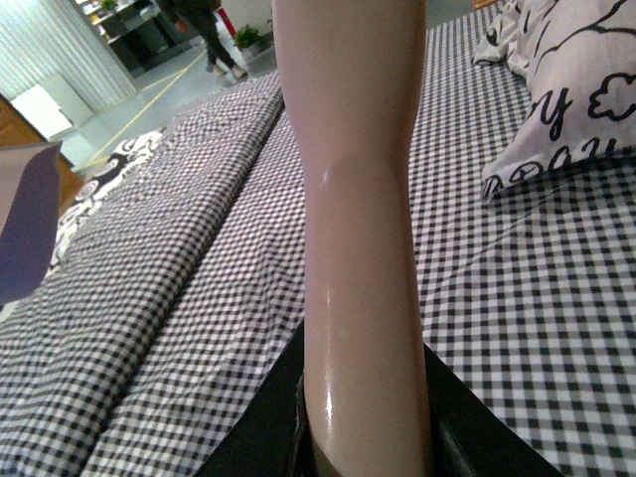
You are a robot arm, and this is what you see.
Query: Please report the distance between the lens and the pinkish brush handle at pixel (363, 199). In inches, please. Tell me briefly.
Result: Roughly 3.2 inches.
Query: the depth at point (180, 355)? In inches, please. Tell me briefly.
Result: 27.8 inches from the camera.
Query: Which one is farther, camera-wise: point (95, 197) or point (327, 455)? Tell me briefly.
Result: point (95, 197)
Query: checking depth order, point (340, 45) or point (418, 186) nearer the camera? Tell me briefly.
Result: Point (340, 45) is in front.
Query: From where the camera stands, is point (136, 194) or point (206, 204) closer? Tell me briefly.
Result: It looks like point (206, 204) is nearer.
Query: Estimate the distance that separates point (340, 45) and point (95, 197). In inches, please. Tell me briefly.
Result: Roughly 63.6 inches in a straight line.
